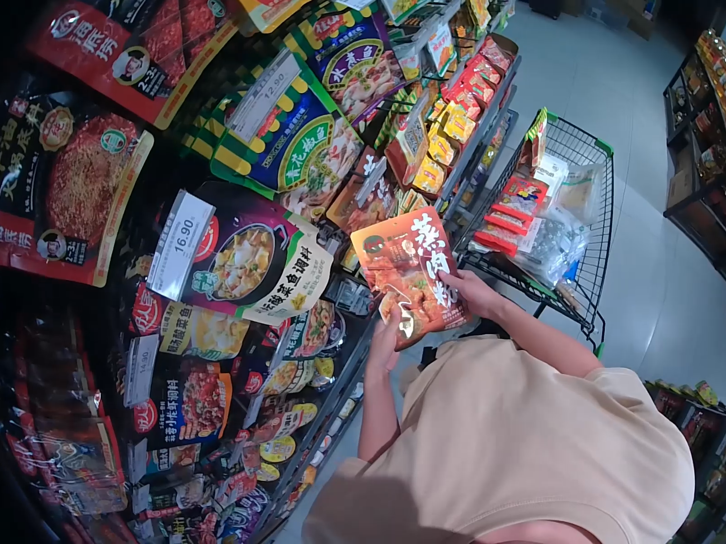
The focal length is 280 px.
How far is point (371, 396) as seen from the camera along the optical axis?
1.693 feet

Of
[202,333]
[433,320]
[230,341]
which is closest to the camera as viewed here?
[202,333]

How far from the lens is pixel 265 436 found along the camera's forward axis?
2.196ft

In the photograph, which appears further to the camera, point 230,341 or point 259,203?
point 230,341

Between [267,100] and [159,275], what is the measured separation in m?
0.200

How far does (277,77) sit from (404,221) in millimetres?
386

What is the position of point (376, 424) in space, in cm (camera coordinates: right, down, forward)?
(2.1, 30.1, 49.2)

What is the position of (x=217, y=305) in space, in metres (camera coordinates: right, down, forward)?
(-0.226, 0.050, 0.387)

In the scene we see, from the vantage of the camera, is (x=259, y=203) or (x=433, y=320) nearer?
(x=259, y=203)

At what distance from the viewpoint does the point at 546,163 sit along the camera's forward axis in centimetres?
93.6

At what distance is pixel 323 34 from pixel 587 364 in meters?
0.669

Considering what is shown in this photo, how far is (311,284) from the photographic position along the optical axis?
1.438 ft

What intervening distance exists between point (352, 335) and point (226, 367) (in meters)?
0.458

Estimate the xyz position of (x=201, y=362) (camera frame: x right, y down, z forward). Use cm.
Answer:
(-34.9, 19.2, 50.2)

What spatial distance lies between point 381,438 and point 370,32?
0.739 meters

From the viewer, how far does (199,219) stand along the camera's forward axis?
0.723ft

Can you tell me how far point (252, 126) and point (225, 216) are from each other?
5.02 inches

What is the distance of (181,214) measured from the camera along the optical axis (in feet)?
0.694

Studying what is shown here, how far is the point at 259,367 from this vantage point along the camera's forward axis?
1.994 ft

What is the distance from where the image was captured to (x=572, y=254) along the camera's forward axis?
782 mm

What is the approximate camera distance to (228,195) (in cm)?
30.4

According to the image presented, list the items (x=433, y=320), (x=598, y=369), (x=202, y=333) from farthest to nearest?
(x=433, y=320), (x=202, y=333), (x=598, y=369)

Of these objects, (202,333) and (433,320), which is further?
(433,320)
